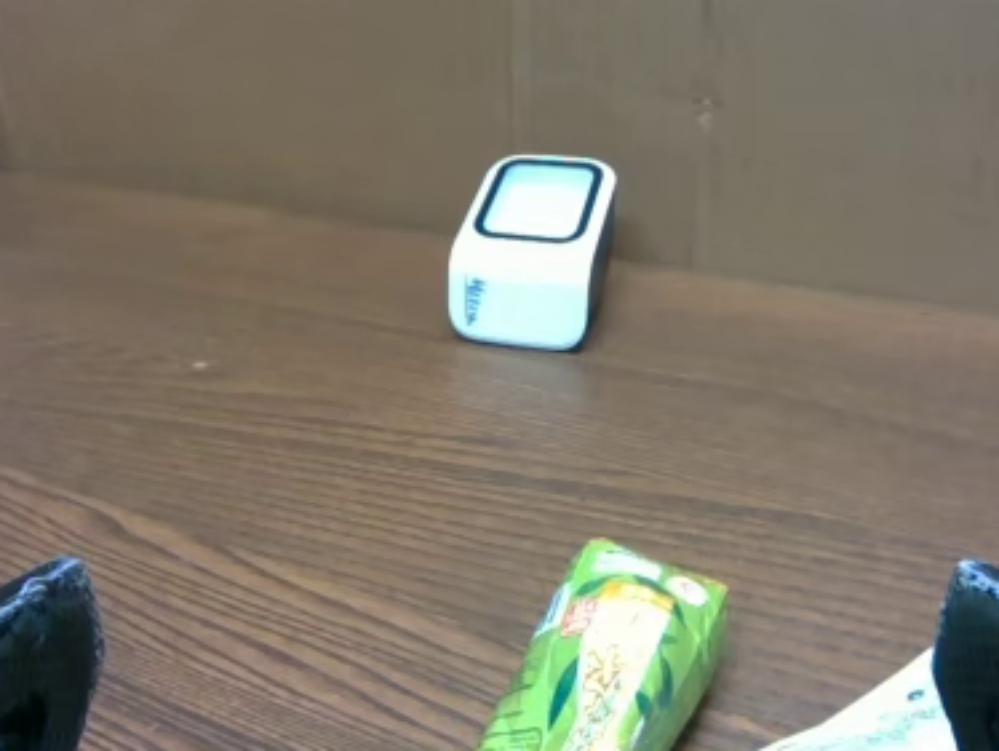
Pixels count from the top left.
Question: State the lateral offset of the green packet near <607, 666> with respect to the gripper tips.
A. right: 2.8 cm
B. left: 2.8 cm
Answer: A

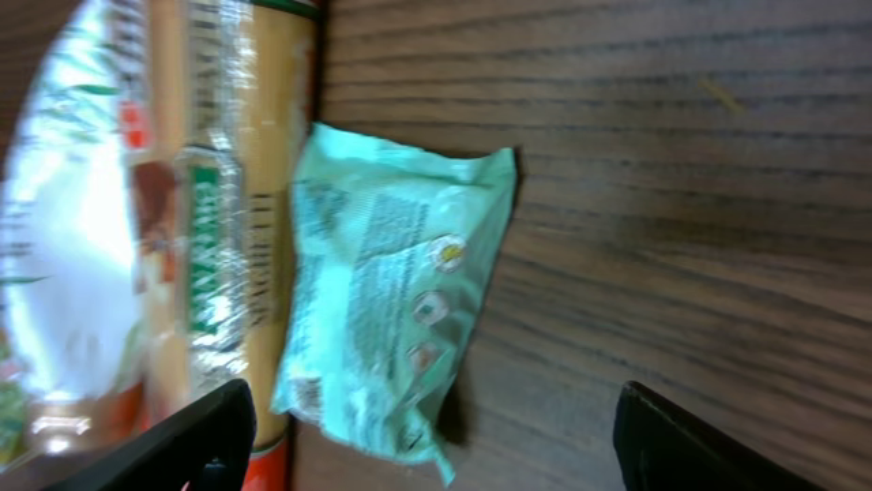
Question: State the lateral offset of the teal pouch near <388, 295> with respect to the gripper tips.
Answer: Left: 1.4 cm.

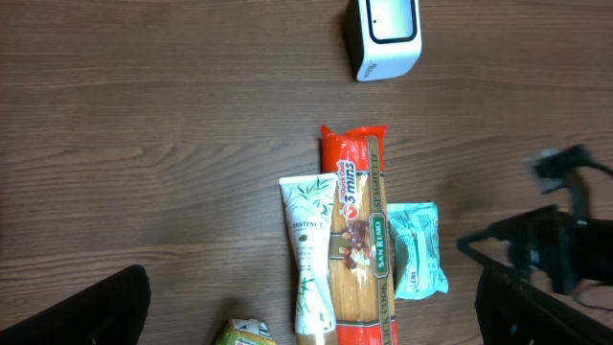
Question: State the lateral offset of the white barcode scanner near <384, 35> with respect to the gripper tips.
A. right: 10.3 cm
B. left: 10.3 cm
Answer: A

